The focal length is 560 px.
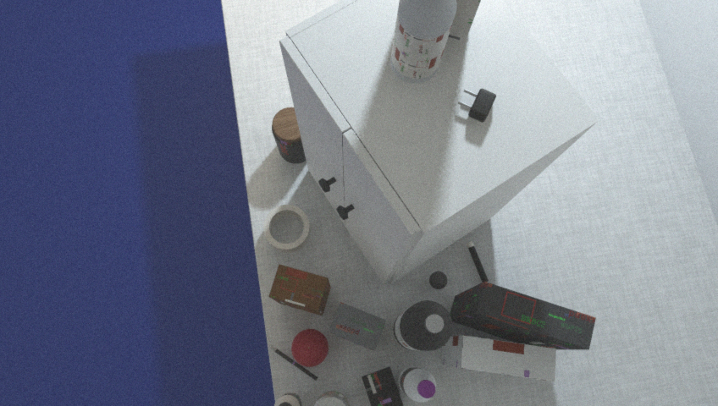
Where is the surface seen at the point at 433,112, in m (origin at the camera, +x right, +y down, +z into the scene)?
(0.097, -0.118, 0.727)

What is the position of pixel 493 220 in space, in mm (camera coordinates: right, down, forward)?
(309, 40, 1279)

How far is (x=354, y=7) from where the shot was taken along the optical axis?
30.12 inches

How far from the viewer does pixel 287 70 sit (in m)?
0.82

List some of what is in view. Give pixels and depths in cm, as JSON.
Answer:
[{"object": "pen", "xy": [294, 363], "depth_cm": 118.3}, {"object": "plug", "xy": [480, 104], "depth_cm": 71.1}, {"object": "box", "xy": [500, 357], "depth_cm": 99.1}]

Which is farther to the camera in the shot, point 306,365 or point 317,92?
point 306,365

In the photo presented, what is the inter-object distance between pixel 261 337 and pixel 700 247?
52.85 inches

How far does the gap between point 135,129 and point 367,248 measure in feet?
4.40

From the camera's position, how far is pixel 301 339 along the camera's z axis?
114.0cm

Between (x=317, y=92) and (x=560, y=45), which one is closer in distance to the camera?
(x=317, y=92)

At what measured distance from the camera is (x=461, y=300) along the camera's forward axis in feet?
3.73

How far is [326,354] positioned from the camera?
1153 mm

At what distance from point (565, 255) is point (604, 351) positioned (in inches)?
8.68

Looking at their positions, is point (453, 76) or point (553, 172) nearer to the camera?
point (453, 76)

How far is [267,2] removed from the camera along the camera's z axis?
1.41 meters

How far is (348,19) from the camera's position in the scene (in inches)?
29.93

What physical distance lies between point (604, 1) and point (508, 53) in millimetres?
865

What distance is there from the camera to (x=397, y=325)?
43.77 inches
